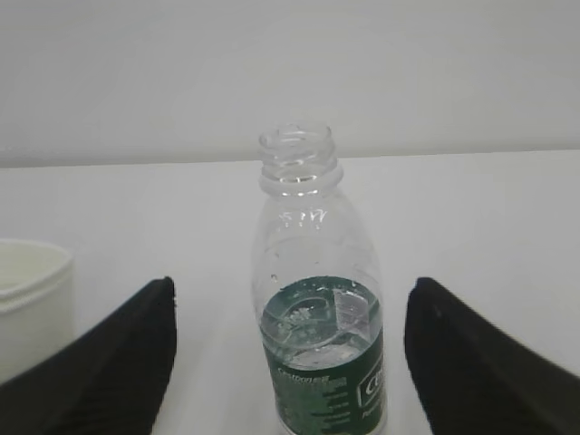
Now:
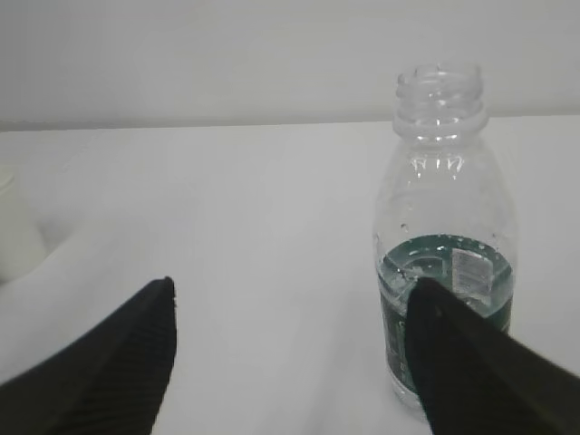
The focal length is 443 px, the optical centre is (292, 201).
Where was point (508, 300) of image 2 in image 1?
[380, 333]
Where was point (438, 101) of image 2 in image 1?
[296, 160]
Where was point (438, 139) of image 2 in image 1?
[300, 194]
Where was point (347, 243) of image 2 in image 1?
[244, 284]
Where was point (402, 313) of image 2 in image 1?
[285, 361]
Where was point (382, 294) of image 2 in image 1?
[265, 343]
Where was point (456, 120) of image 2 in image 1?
[314, 177]
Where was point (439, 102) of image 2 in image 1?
[297, 162]
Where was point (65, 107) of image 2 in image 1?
out of view
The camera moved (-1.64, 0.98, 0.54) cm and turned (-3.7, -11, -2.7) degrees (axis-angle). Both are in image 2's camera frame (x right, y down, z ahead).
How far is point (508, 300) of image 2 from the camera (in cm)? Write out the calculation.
In image 1: (380, 333)
Lens distortion: small
With the camera's turn undone = (380, 333) rotated by (3.7, 11, 2.7) degrees = (465, 315)
Disparity in x = 465 - 508 = -43 px
Pixels from centre = 465 - 292 = 173 px
Depth = (focal length * move right - pixels from centre * move ahead) / disparity = (443 * (-1.64) - 173 * 0.54) / (-43) = (-726.52 - 93.42) / (-43) = -819.94 / (-43) = 19.1 cm
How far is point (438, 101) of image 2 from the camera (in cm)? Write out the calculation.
In image 1: (296, 160)
Lens distortion: small
With the camera's turn undone = (296, 160) rotated by (3.7, 11, 2.7) degrees = (385, 132)
Disparity in x = 385 - 438 = -53 px
Pixels from centre = 385 - 292 = 93 px
Depth = (focal length * move right - pixels from centre * move ahead) / disparity = (443 * (-1.64) - 93 * 0.54) / (-53) = (-726.52 - 50.22) / (-53) = -776.74 / (-53) = 14.7 cm
